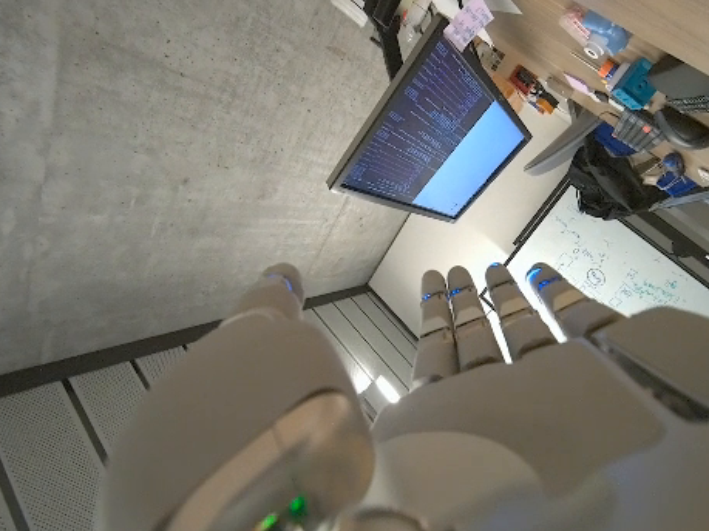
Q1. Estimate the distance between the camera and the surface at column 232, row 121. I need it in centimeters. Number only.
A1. 125

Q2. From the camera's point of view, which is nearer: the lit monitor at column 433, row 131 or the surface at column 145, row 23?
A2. lit monitor at column 433, row 131

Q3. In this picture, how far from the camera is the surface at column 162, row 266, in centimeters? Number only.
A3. 145

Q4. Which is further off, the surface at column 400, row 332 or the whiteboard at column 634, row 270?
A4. surface at column 400, row 332

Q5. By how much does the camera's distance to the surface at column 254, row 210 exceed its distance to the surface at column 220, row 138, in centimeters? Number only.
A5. 30

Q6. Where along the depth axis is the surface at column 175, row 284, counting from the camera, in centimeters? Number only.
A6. 155

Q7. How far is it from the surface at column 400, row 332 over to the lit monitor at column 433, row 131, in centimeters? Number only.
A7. 189

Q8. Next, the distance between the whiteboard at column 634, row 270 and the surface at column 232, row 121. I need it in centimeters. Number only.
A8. 184

